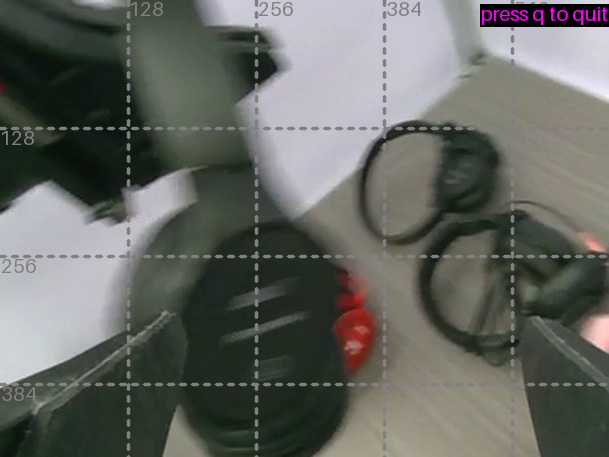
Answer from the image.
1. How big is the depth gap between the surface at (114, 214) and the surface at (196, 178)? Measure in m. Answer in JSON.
{"answer_m": 0.105}
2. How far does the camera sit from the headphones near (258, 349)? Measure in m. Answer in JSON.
{"answer_m": 0.189}
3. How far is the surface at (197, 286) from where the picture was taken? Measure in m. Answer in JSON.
{"answer_m": 0.178}
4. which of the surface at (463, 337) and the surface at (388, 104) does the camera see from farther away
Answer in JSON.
{"answer": "surface at (388, 104)"}
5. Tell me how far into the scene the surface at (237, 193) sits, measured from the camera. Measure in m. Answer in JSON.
{"answer_m": 0.180}
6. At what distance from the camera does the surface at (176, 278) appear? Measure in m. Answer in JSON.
{"answer_m": 0.181}
